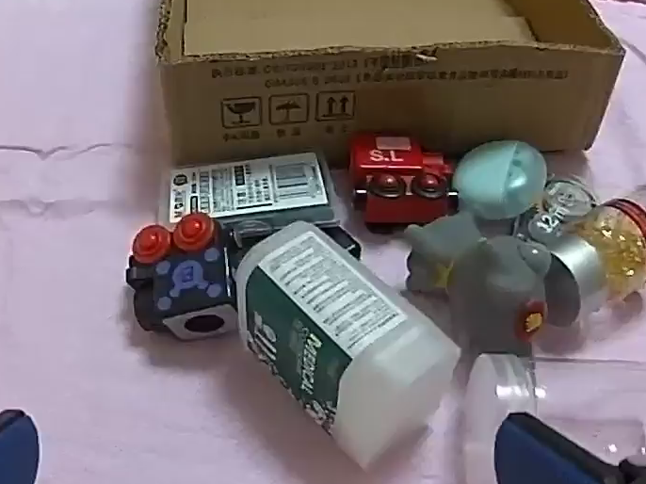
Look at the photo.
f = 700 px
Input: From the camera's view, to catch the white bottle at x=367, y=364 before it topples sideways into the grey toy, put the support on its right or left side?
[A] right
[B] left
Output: A
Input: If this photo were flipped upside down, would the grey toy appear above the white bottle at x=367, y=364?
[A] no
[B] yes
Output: A
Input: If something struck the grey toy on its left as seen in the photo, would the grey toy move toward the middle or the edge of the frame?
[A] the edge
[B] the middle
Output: A
